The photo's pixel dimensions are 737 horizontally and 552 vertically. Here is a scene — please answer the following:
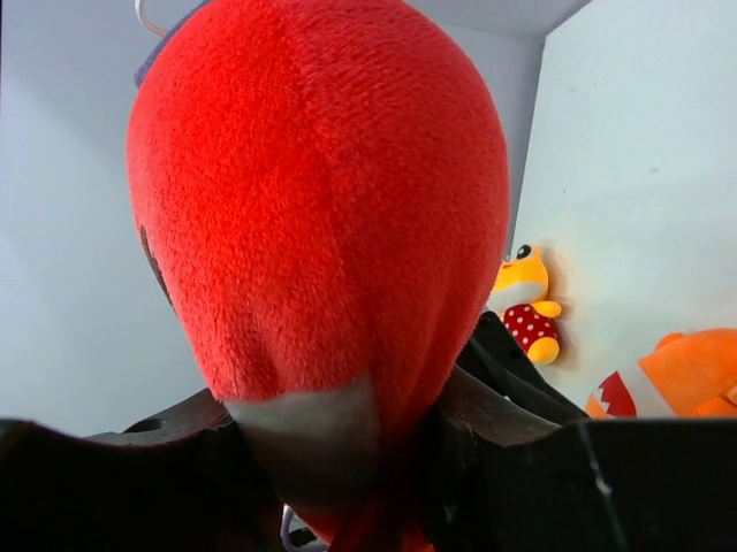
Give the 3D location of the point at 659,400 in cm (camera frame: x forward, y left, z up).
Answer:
(37.5, -24.0, -10.1)

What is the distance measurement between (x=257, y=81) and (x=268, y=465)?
67 mm

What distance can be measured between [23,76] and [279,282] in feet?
2.46

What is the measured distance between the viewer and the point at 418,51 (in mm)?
71

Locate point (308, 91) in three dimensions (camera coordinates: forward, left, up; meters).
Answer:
(0.066, 0.009, 0.027)

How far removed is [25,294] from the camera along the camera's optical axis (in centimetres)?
68.3

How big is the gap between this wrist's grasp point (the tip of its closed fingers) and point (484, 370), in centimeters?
14.3

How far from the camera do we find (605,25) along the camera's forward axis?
0.64 meters

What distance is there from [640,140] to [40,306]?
2.840ft

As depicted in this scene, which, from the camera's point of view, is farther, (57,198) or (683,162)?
(57,198)

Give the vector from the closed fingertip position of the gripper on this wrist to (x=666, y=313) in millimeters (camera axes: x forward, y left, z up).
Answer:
(316, -311, -16)

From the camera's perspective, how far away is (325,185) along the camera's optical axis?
67mm

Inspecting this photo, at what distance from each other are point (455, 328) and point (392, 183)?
1.19 inches

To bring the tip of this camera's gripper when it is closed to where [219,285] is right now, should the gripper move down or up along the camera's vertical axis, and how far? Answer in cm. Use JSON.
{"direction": "up", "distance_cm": 1.8}

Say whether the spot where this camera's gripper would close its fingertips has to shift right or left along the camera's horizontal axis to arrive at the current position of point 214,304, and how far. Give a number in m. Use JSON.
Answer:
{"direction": "left", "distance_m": 0.019}

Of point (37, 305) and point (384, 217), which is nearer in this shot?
point (384, 217)

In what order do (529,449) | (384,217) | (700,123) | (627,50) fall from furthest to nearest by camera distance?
(627,50) > (700,123) > (384,217) > (529,449)

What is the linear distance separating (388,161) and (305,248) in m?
0.02

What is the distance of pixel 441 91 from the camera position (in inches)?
2.84

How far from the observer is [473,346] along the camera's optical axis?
0.908 ft

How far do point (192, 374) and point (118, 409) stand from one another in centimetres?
14.0

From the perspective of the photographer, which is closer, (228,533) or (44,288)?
(228,533)

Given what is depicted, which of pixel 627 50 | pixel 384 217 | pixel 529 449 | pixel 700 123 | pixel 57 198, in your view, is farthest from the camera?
pixel 57 198

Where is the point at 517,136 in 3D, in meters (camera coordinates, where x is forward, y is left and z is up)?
(0.855, -0.277, 0.270)

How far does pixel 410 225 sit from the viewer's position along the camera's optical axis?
7.1 cm

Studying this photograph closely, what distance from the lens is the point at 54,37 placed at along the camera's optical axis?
1.953 ft

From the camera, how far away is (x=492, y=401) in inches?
3.33
